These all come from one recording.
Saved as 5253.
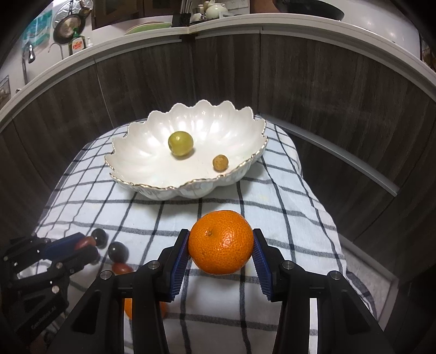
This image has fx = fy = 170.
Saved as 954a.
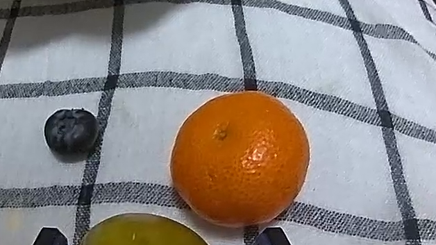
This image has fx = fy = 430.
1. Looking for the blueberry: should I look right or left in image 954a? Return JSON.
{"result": "left"}
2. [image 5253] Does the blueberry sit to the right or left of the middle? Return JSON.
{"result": "left"}
